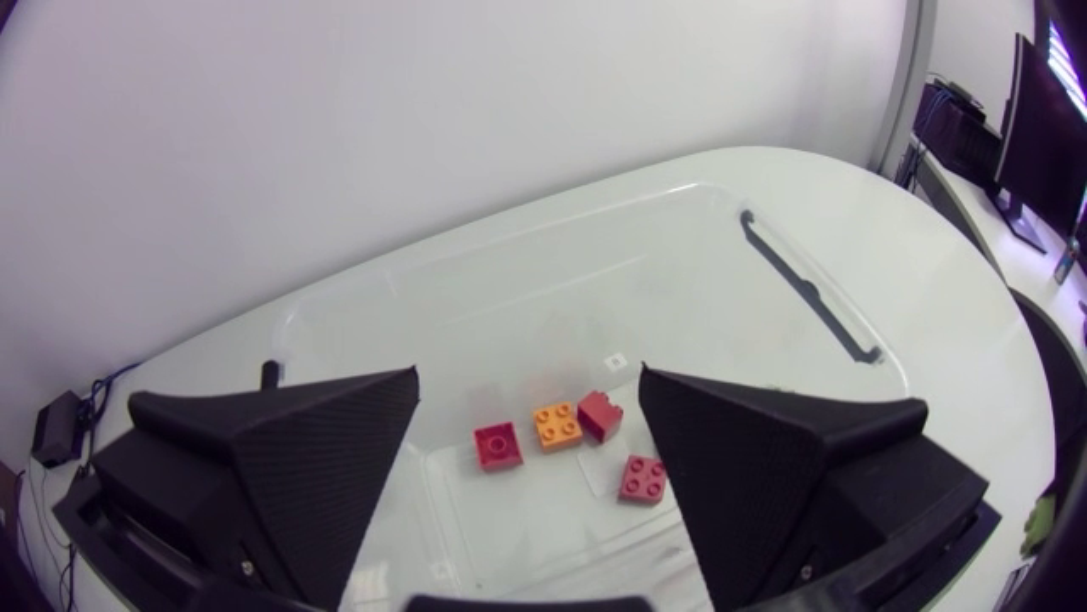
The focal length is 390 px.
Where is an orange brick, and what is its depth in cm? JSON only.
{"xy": [556, 424], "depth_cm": 28.3}
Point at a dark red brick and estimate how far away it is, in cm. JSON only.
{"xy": [598, 417], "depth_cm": 27.4}
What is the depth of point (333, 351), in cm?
19.5
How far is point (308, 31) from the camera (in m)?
0.277
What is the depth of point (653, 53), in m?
0.457
